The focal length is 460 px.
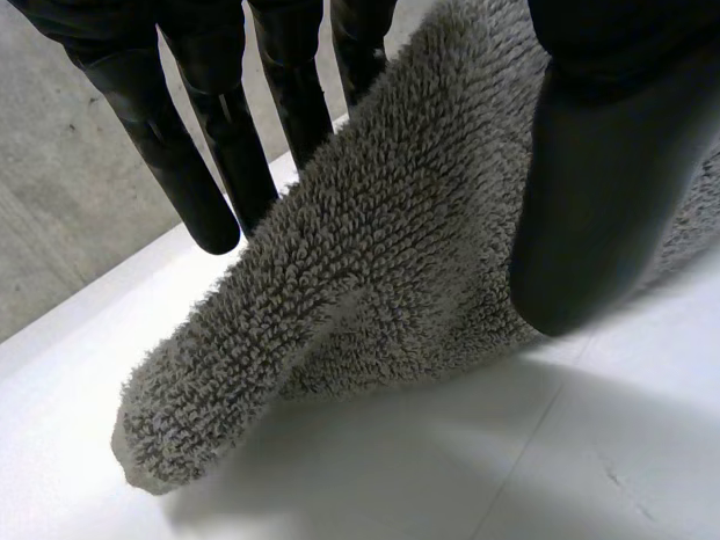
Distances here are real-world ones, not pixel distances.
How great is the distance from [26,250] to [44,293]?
0.163ft

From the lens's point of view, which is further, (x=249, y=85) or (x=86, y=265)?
(x=249, y=85)

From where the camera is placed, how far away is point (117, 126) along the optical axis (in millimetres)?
535

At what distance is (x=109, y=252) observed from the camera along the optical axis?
1.758ft

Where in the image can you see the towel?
(357, 284)

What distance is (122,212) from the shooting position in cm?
54.3

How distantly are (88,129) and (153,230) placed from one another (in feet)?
0.43

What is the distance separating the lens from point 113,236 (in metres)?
0.54

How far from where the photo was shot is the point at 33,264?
0.49 m

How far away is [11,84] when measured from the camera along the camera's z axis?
0.47 m

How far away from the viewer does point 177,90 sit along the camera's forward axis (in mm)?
570

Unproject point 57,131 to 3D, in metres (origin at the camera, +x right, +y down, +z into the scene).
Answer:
(-0.332, -0.152, 0.496)

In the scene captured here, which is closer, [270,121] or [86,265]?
[86,265]

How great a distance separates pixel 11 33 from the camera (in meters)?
0.47

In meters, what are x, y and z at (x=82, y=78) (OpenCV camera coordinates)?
(-0.311, -0.216, 0.508)

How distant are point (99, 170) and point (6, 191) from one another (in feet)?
0.30

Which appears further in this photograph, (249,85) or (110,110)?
(249,85)

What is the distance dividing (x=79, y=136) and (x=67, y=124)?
0.02m
